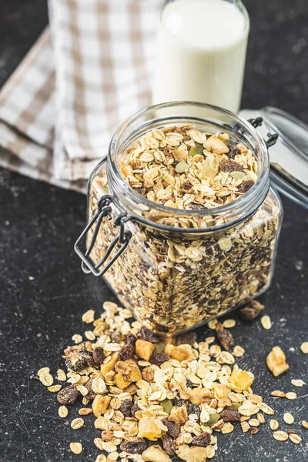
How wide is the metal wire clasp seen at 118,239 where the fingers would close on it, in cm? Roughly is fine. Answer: 3 cm.
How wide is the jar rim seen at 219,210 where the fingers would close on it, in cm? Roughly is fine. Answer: 10 cm.
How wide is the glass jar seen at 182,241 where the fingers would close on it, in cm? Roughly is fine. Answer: 12 cm.
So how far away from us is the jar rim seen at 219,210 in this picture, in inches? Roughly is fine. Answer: 25 in.
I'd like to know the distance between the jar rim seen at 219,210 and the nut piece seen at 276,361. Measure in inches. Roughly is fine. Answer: 5 in.
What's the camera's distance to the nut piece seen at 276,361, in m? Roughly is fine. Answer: 0.70 m.
